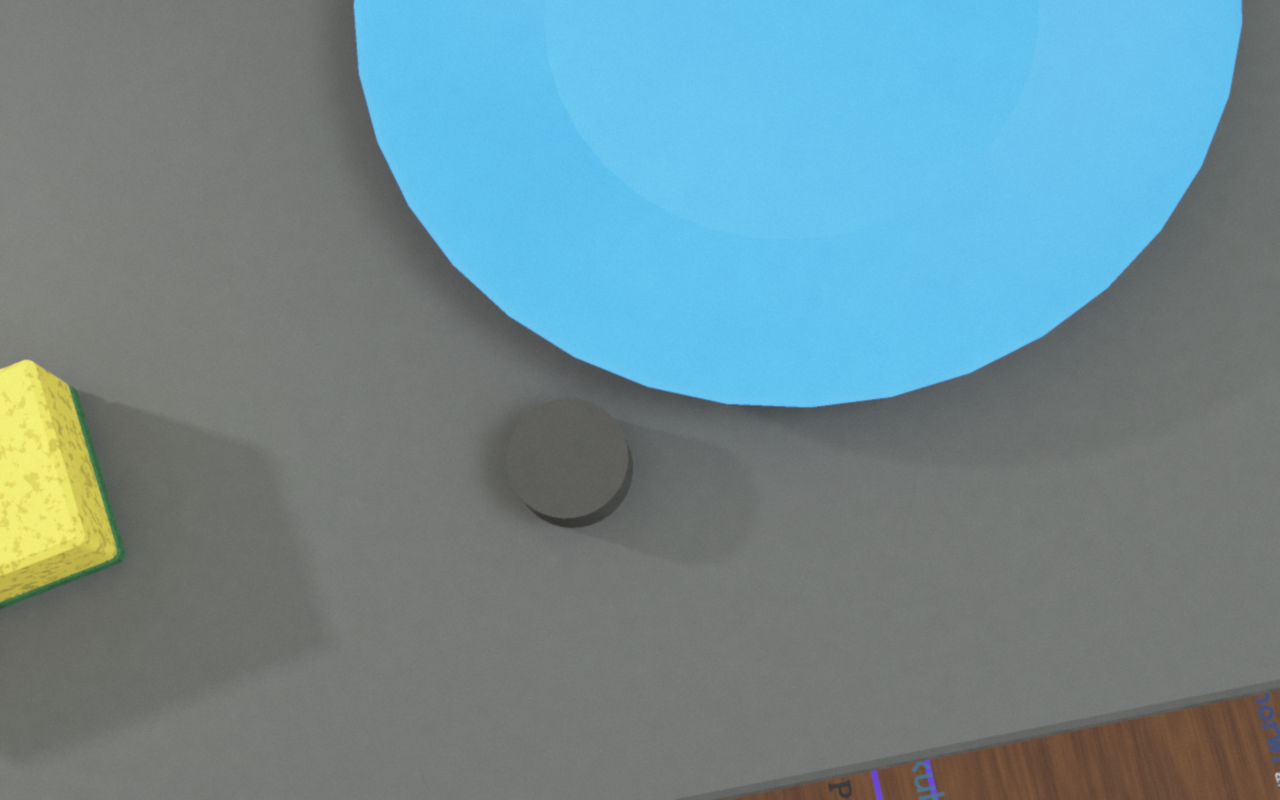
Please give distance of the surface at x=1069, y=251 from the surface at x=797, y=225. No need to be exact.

Around 0.08 meters, point to point.

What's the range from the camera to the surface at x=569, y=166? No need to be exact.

0.53 meters or so.

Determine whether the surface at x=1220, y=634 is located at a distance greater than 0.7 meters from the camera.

nope

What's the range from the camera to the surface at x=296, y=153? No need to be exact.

I'd say 0.54 meters.

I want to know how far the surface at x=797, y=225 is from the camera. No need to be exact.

The surface at x=797, y=225 sits about 0.52 meters away.

